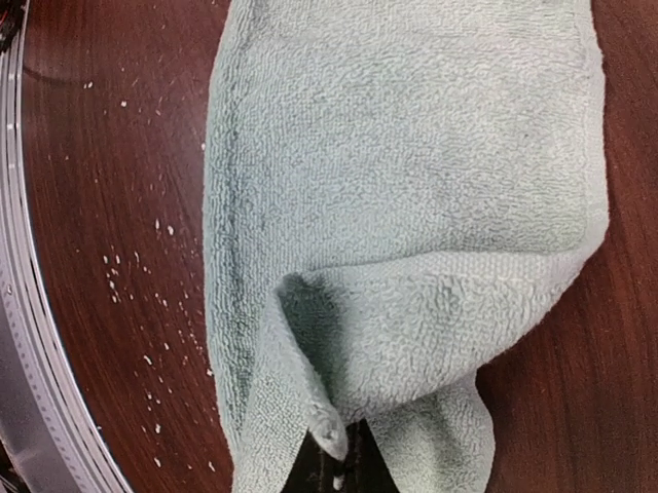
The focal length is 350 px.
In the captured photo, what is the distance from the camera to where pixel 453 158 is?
103mm

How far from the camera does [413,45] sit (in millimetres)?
102

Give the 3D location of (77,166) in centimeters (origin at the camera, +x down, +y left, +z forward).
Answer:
(-5.0, 16.5, 17.8)

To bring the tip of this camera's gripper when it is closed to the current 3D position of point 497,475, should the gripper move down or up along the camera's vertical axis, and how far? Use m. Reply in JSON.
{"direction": "down", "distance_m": 0.036}

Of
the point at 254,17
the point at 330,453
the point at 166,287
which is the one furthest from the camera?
the point at 166,287

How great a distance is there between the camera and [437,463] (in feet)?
0.344

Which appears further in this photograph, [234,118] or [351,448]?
[234,118]

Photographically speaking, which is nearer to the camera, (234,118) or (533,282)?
(533,282)

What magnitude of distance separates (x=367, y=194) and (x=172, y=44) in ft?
0.431

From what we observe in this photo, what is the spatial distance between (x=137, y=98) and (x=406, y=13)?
141 mm

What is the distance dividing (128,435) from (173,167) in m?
0.181

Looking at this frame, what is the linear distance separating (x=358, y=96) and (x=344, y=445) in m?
0.105

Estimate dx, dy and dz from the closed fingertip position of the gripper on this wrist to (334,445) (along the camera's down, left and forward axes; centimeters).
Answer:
(-0.7, 0.1, -1.9)

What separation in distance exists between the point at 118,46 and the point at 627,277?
0.275 m

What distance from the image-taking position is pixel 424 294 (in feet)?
0.311

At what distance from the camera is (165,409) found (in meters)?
0.163

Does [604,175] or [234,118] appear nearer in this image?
[604,175]

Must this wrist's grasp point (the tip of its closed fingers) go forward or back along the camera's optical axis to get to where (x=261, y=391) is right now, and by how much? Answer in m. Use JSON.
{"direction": "forward", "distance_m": 0.028}

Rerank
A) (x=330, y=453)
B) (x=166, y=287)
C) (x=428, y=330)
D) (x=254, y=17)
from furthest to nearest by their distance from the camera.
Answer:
(x=166, y=287), (x=254, y=17), (x=428, y=330), (x=330, y=453)

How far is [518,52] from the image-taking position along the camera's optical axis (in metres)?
0.091

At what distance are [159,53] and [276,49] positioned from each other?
0.080 m

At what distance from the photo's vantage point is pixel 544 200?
95 millimetres

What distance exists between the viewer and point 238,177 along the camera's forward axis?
0.125 meters

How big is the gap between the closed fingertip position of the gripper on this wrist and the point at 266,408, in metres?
0.037

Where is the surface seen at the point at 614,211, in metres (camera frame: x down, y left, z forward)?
(-0.011, -0.092, 0.089)

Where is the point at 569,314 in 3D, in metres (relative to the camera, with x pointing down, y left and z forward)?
(0.023, -0.078, 0.096)

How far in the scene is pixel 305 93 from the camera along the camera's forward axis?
0.116m
